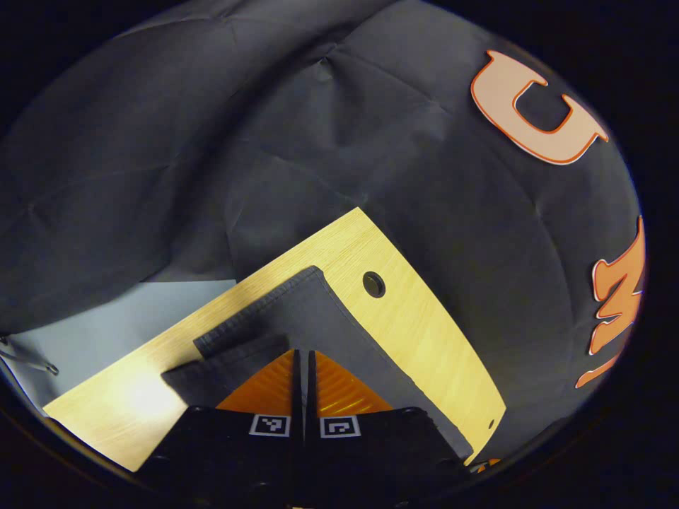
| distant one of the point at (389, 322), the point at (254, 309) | the point at (389, 322) |
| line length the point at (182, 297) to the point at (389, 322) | 0.988 meters |
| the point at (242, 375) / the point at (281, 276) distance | 0.162 meters |
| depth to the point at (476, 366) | 0.433 meters |
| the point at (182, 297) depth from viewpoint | 0.882 meters |
